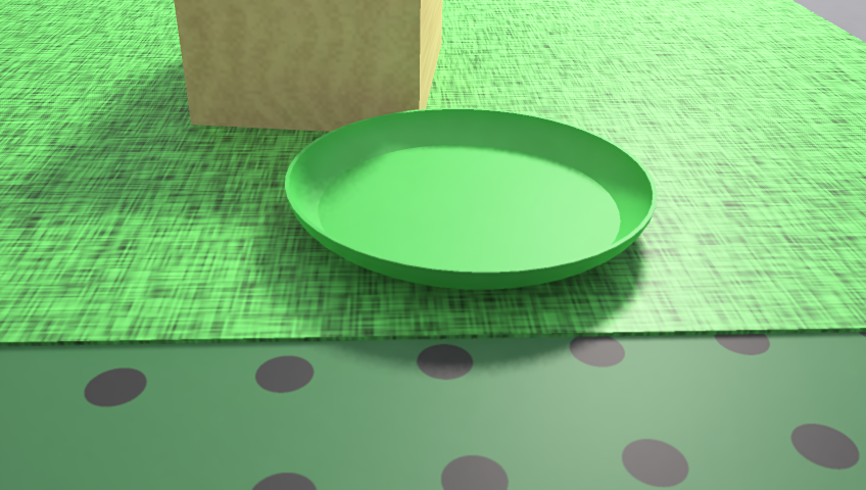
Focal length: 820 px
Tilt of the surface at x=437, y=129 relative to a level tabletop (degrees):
47 deg
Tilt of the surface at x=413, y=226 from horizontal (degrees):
0 deg
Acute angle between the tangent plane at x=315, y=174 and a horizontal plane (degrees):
44 deg
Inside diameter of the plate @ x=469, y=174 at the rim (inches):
5 in
